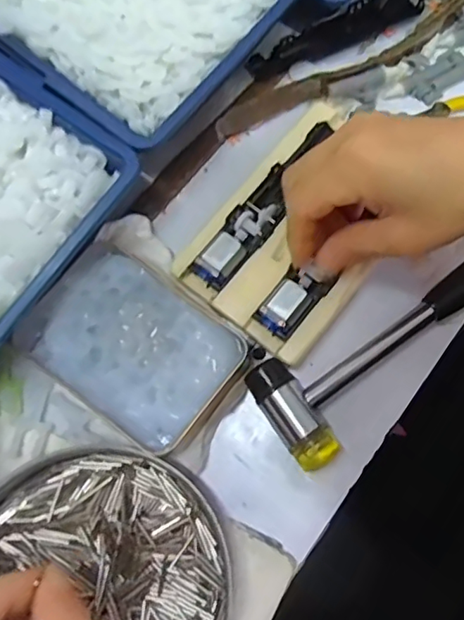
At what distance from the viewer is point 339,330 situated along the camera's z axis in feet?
1.016

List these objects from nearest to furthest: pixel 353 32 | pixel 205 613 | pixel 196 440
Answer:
pixel 205 613 < pixel 196 440 < pixel 353 32

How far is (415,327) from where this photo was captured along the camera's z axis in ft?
0.965

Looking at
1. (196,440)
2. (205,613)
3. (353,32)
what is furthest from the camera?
(353,32)

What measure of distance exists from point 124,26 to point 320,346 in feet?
0.664

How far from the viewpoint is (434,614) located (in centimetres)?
35.5

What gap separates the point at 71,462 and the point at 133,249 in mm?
117

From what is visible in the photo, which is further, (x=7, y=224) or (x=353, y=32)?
(x=353, y=32)

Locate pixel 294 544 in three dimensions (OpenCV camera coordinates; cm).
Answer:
(3.5, 12.1, 28.7)

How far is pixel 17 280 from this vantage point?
0.933 ft

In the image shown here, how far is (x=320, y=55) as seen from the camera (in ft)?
1.146

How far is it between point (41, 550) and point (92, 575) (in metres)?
0.028

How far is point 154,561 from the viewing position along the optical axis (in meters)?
0.284

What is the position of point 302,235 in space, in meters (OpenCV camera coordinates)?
(0.037, -0.038, 0.270)

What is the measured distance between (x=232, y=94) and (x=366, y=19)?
0.102 m

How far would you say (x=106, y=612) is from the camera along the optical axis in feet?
0.939

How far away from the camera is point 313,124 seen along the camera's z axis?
316 mm

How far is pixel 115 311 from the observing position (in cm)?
32.5

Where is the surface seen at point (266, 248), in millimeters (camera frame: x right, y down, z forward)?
(21, -35, 305)

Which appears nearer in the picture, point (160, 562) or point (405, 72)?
point (160, 562)

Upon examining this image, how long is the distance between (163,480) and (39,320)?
108mm

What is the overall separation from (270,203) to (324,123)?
0.203 ft

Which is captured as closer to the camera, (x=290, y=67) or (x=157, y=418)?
(x=157, y=418)
